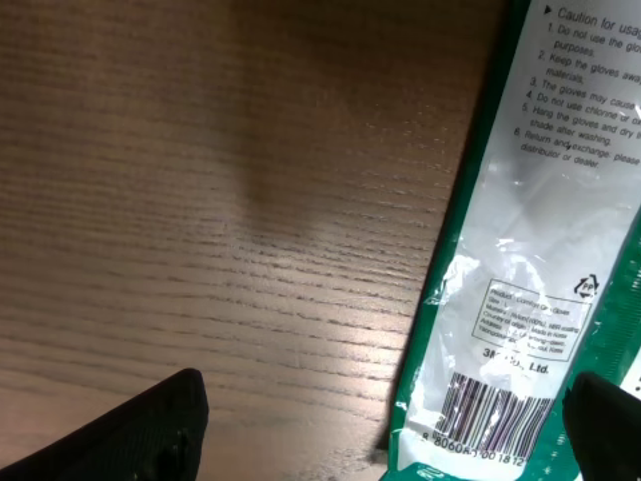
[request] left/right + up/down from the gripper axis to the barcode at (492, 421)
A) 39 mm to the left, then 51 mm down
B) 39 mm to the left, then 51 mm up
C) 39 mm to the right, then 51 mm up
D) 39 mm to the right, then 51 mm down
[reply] D) 39 mm to the right, then 51 mm down
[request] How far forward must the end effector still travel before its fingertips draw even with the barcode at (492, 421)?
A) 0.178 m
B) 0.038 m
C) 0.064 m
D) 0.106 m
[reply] B) 0.038 m
